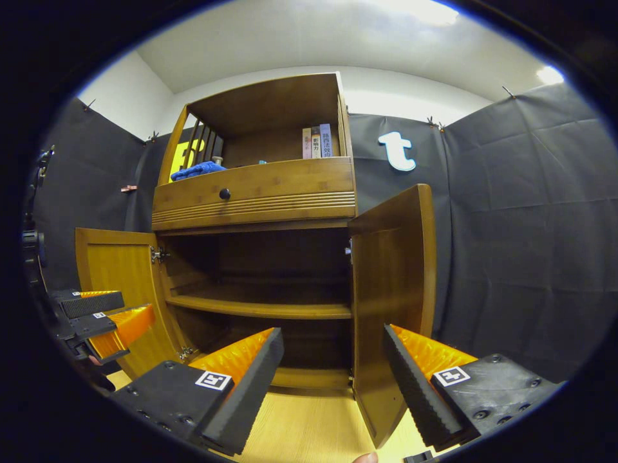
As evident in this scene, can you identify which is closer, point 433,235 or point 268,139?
point 433,235

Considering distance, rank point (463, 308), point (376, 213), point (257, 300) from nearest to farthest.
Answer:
point (376, 213) < point (257, 300) < point (463, 308)

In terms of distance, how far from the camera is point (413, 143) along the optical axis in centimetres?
98.6

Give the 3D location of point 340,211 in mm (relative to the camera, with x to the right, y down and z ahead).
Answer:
(63, -45, 410)

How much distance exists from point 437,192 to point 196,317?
4.291ft

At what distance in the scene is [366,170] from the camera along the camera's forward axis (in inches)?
38.21

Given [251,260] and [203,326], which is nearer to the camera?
[203,326]

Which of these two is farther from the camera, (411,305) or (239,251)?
(239,251)

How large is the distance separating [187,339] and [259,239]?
0.537 meters

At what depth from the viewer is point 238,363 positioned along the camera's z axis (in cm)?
8.8

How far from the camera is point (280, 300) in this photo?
0.543 meters

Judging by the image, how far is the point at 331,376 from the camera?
18.46 inches

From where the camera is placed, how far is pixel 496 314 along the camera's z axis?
0.573 metres

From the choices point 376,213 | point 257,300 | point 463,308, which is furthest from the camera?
point 463,308

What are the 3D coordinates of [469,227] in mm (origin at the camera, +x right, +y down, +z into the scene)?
(807, -27, 811)

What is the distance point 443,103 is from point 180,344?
7.136 ft

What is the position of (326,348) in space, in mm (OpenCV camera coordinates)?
(54, 496, 655)

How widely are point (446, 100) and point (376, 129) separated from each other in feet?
2.790

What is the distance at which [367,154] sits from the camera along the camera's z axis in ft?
3.217

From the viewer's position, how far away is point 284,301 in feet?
1.730

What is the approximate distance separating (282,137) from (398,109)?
84.1cm

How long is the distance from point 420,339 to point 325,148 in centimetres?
68.8

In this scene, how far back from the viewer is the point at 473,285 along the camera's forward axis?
74.9cm
